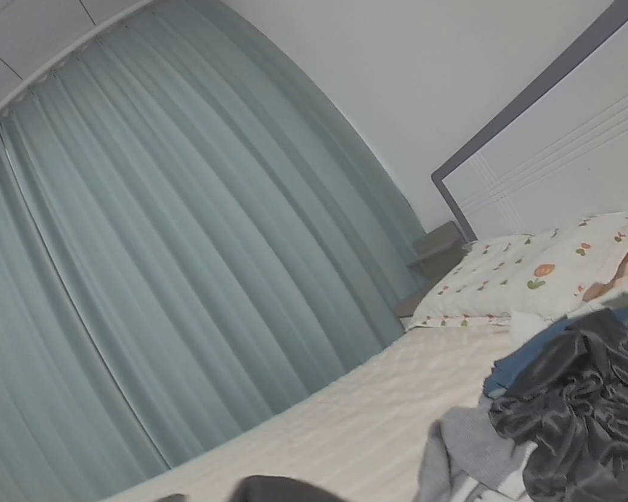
Q: Please verify whether the lens is less than 3 m from the point at (242, 291). (Y/N)
A: Y
Q: Now find how far the point at (242, 291) is from the point at (181, 211).
A: Approximately 0.50 m
Q: What's the distance to the point at (132, 376) from the camera position?
A: Approximately 1.22 m
